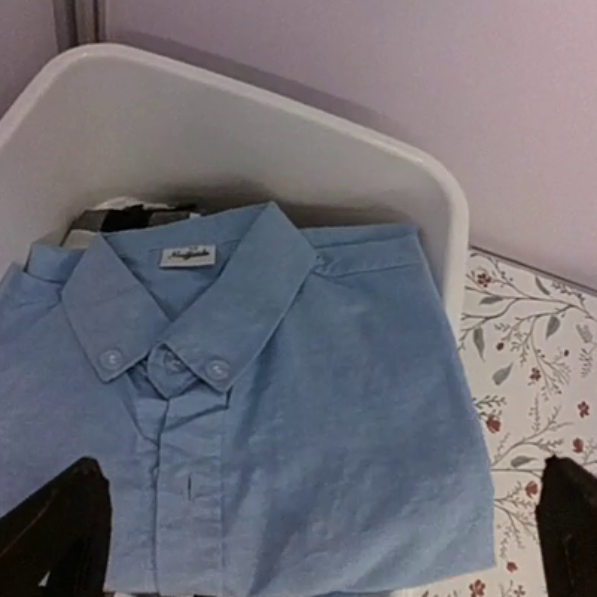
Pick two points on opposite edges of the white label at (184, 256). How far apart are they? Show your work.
Real size ≈ 3.3 cm
Edges: (161, 256), (215, 256)
Size in the image = 215 - 161 = 54 px
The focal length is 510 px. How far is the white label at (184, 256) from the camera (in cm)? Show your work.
Distance = focal length * real size / size in the image = 510 * 3.3 / 54 = 31.2 cm
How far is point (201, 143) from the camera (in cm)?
33.3
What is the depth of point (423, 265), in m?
0.28
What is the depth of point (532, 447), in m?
0.42
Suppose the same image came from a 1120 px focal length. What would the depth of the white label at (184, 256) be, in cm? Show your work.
Distance = focal length * real size / size in the image = 1120 * 3.3 / 54 = 68.4 cm
